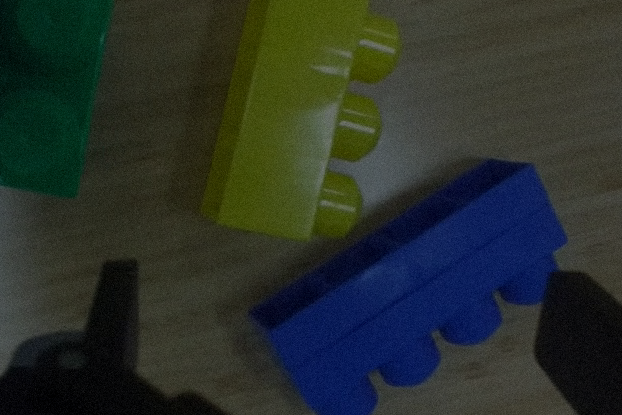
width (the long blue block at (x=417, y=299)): 56 mm
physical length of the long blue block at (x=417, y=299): 122 mm
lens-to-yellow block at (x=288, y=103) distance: 265 mm
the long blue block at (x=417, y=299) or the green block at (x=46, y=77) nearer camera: the green block
